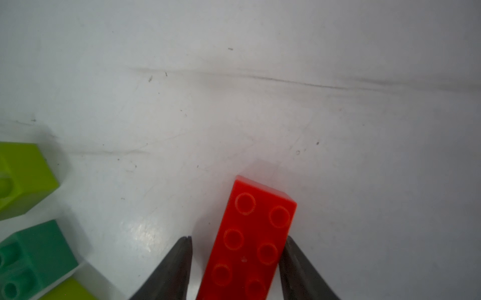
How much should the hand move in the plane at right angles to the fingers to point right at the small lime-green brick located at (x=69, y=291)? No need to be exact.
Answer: Roughly 4 inches left and 1 inch down.
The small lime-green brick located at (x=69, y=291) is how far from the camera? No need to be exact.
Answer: I'd estimate 4 inches.
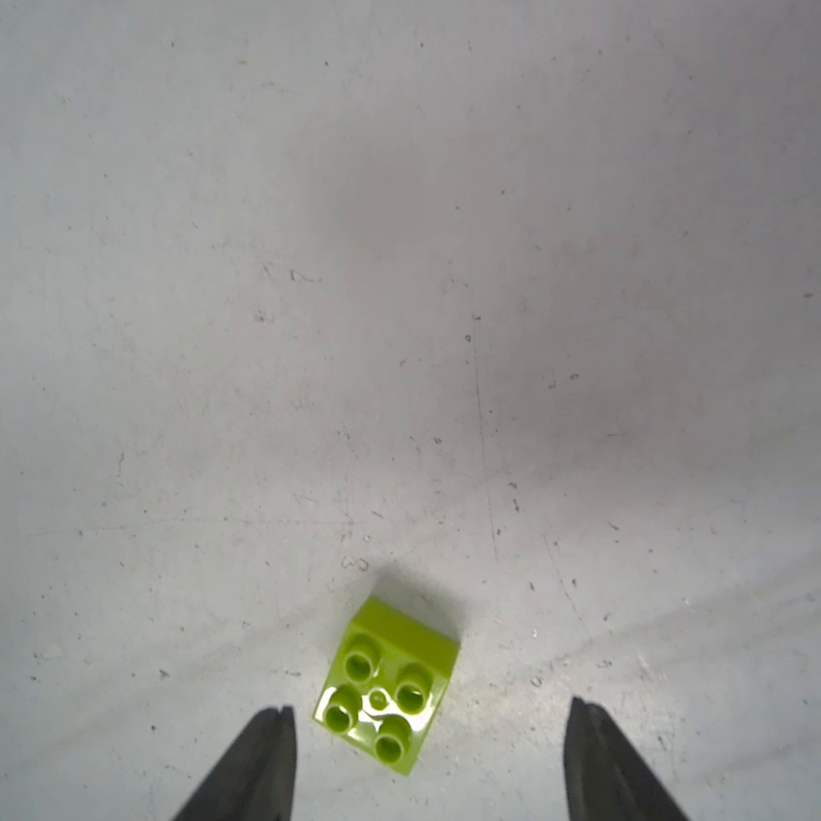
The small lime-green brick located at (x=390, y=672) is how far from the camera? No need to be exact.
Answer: I'd estimate 6 inches.
